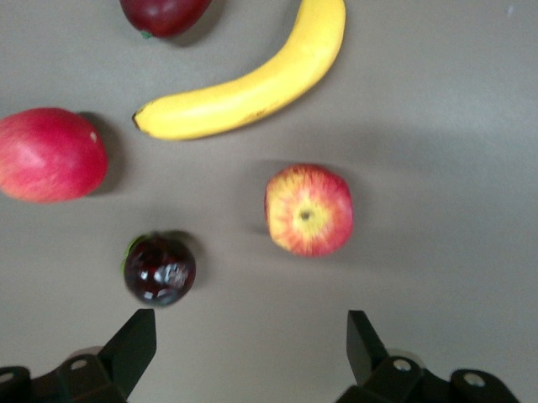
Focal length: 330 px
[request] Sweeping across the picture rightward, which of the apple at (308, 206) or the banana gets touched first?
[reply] the banana
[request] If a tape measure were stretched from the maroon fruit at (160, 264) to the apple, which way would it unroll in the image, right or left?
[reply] right
